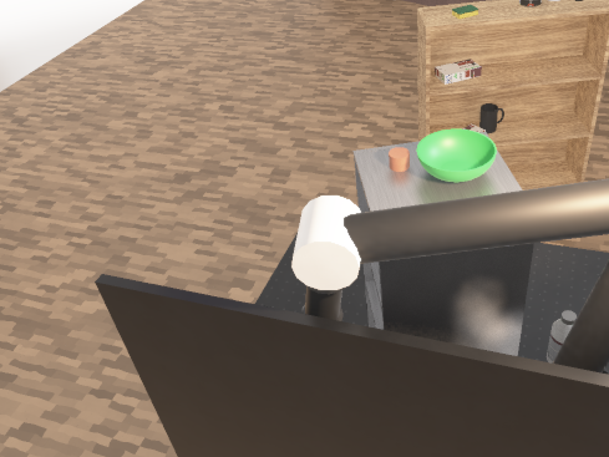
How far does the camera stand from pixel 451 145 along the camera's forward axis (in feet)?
3.613

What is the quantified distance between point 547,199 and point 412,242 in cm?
18.5

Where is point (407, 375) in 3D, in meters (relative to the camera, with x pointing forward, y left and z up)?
(0.896, -0.152, -0.216)

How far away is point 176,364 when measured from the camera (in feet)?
3.681

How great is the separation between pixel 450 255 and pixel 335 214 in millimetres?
240

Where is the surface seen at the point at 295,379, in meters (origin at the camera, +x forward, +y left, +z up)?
(1.012, 0.013, -0.246)

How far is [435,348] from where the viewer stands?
844 millimetres

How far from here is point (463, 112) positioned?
2.744m

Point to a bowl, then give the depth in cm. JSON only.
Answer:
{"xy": [456, 155], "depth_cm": 109.7}

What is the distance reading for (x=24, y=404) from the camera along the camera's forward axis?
2585mm

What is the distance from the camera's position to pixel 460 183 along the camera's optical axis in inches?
41.00

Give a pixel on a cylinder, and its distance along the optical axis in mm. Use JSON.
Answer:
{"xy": [399, 160], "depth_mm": 1075}

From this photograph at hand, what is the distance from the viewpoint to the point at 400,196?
103.5 cm

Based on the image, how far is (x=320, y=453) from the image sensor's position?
1143mm

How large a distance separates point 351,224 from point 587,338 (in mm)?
412
